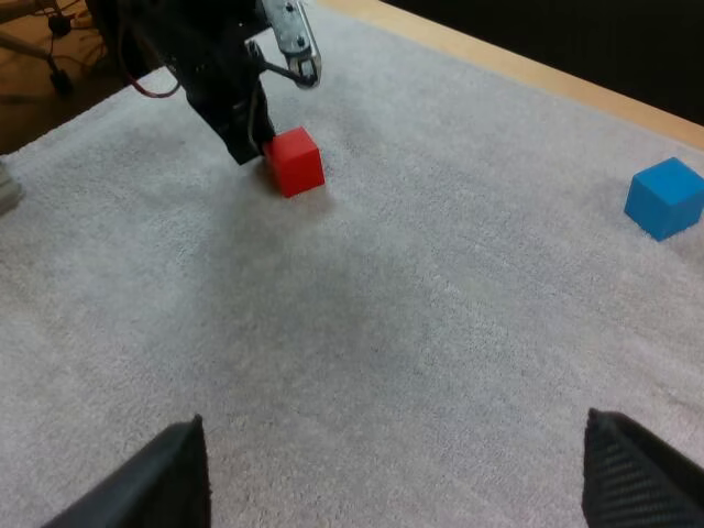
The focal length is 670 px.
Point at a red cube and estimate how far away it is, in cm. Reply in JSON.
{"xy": [295, 161], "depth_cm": 57.4}
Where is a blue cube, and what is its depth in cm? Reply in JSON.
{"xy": [664, 199], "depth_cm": 49.4}
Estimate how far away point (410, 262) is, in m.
0.539
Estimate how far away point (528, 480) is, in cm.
41.8
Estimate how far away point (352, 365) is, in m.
0.486
